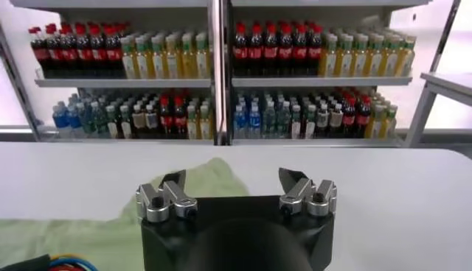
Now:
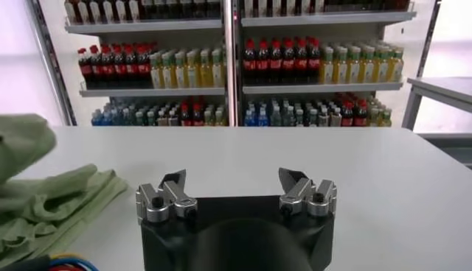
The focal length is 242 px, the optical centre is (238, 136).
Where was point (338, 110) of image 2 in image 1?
[339, 106]
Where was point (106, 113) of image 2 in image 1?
[71, 107]
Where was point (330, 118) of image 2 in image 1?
[329, 116]
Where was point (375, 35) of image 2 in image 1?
[381, 22]
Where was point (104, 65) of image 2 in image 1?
[64, 49]
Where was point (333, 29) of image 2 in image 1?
[335, 13]
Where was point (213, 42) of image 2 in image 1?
[197, 24]
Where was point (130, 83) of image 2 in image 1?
[97, 72]
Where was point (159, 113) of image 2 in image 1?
[135, 107]
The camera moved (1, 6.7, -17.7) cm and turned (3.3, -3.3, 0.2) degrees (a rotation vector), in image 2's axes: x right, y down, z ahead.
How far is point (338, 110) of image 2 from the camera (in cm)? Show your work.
In image 1: (339, 106)
Lens distortion: small
Corrected for the turn = (339, 106) rotated by (-3.3, 3.3, -0.2) degrees = (355, 119)
Shift in x = 355 − 338 = 17 px
Pixels from centre = 355 − 238 = 117 px
Depth = (focal length × move right − pixels from centre × move ahead) / shift = (242 × 1 − 117 × (-17.7)) / 17 = (242 − (-2070.9)) / 17 = 2312.9 / 17 = 136.1 cm
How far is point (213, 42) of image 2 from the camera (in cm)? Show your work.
In image 1: (197, 24)
Lens distortion: small
Corrected for the turn = (197, 24) rotated by (-3.3, 3.3, -0.2) degrees = (212, 41)
Shift in x = 212 − 213 = -1 px, too small to triangulate
Estimated depth ≈ 157.0 cm
